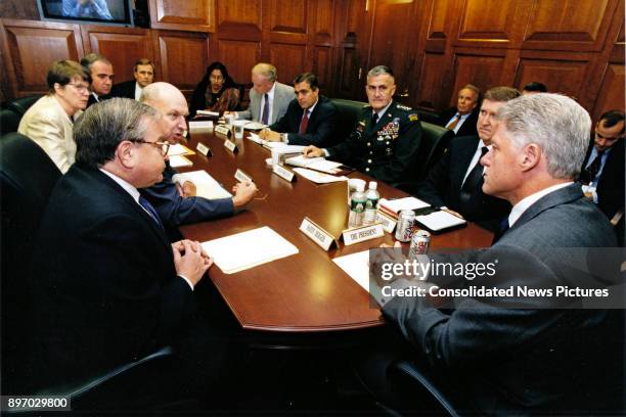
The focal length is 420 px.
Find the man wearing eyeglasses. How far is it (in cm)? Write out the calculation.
Location: (108, 253)
Endpoints: (96, 374), (125, 98)
Span in pixels = √((125 − 96)² + (374 − 98)²) = 278 px
Actual span ≈ 80.8 cm
Depth = focal length × actual span ÷ span in pixels = 420 × 80.8 ÷ 278 = 122.1 cm
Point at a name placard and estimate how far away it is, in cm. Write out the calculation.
Location: (362, 233)
Endpoints: (343, 237), (382, 229)
Span in pixels = √((382 − 343)² + (237 − 229)²) = 40 px
Actual span ≈ 15.7 cm
Depth = focal length × actual span ÷ span in pixels = 420 × 15.7 ÷ 40 = 164.8 cm
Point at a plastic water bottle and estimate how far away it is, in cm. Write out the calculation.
Location: (357, 206)
Endpoints: (352, 227), (361, 184)
Span in pixels = √((361 − 352)² + (227 − 184)²) = 44 px
Actual span ≈ 18.3 cm
Depth = focal length × actual span ÷ span in pixels = 420 × 18.3 ÷ 44 = 174.7 cm
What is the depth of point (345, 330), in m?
1.224
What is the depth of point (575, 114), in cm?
121.1
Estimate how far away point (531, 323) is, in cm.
102.4
